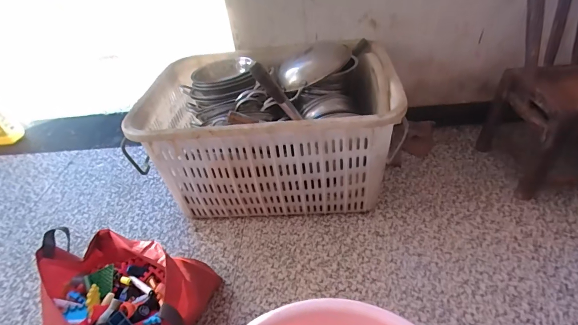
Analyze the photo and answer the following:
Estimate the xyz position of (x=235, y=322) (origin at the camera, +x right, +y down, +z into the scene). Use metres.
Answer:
(-0.129, 0.385, 0.787)

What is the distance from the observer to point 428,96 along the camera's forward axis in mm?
1227

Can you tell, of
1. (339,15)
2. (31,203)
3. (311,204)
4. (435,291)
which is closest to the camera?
(435,291)

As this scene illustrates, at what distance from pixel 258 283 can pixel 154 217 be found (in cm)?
45.4

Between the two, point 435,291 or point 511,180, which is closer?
point 435,291

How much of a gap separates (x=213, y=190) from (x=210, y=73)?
400 mm

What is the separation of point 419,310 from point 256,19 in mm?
961

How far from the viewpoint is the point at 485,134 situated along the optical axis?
1.151 meters

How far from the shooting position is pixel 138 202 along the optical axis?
45.53 inches

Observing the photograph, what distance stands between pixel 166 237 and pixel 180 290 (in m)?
0.455

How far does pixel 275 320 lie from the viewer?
2.042 feet

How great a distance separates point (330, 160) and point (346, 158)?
42 millimetres

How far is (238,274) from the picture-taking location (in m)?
0.885

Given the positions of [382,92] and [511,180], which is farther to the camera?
[511,180]

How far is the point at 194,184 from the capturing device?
0.923m

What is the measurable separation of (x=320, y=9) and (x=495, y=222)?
0.838 metres

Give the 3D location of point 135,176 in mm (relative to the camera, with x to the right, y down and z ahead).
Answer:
(-591, 52, 1261)

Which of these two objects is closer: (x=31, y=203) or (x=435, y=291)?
(x=435, y=291)

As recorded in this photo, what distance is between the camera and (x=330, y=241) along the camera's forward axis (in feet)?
3.056

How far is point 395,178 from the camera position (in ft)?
3.637

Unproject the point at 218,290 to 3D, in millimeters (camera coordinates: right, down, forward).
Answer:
(-184, 335, 857)

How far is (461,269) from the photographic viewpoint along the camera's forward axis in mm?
829

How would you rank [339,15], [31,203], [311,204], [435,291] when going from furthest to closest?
1. [31,203]
2. [339,15]
3. [311,204]
4. [435,291]
